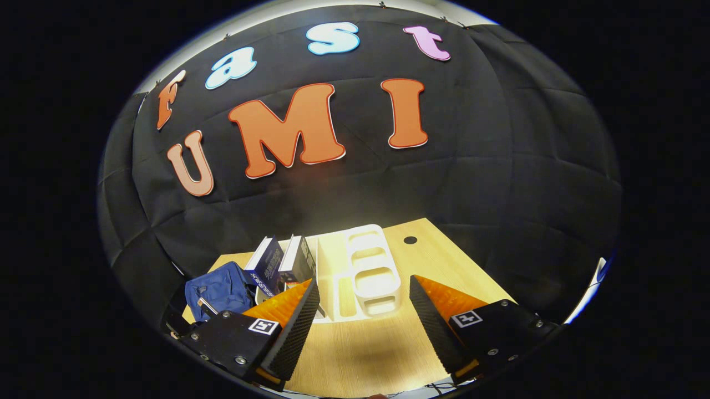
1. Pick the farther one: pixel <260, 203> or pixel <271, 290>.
pixel <260, 203>
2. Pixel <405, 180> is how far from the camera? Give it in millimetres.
717
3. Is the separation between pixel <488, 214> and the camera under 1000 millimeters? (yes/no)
Yes
